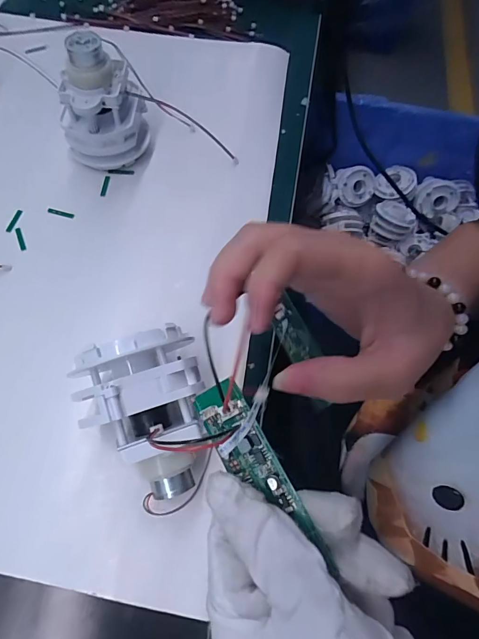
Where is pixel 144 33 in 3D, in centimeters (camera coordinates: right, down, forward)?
(-10.2, -29.9, 38.2)

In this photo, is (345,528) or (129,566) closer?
(345,528)

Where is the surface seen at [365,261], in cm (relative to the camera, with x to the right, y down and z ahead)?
(4.7, -2.3, 15.2)

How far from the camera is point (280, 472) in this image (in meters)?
0.15

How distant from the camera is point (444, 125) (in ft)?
2.29

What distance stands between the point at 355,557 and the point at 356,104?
0.71 m

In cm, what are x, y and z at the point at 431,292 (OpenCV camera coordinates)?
(9.8, -1.5, 20.8)

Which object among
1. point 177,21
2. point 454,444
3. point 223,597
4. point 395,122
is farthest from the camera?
point 395,122

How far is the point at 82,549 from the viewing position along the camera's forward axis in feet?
0.62

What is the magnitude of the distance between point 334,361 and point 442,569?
0.559ft

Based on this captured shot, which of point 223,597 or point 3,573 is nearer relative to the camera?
point 223,597

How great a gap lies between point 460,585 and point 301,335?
16.7 centimetres

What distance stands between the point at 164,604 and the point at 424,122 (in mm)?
780

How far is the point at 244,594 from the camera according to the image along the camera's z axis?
0.458ft

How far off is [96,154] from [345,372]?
0.25 metres

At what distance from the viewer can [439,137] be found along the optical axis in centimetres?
71.1

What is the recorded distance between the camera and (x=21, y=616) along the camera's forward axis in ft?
0.57

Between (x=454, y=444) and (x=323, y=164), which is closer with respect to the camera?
(x=454, y=444)

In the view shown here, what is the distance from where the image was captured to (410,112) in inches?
26.78

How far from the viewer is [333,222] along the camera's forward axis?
0.67 metres

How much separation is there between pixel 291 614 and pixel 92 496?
125 millimetres

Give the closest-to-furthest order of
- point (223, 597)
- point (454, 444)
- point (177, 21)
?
point (223, 597) < point (454, 444) < point (177, 21)

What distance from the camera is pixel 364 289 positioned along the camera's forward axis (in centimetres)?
15.4
